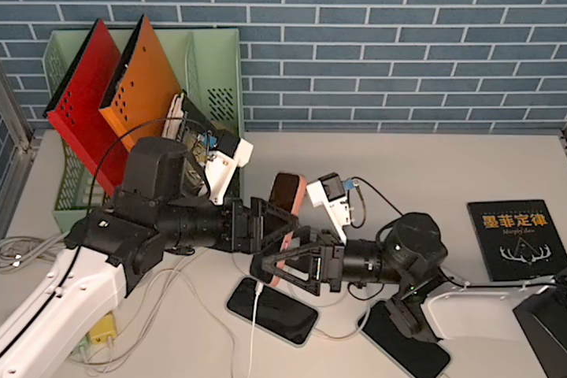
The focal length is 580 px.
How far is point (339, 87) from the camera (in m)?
1.18
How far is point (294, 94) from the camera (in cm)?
119.3
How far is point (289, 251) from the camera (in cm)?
71.5
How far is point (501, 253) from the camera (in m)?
1.04
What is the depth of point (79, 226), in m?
0.58
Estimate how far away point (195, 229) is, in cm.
67.3
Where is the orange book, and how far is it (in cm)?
(143, 86), 90.3 cm
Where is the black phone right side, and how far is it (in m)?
(425, 359), 0.908 m
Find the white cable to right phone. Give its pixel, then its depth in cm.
(443, 374), 89.8 cm
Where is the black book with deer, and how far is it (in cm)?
(516, 238), 105.5 cm
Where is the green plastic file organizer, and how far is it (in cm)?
(208, 68), 107.5 cm
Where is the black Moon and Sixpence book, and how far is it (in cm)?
(198, 131), 99.9 cm
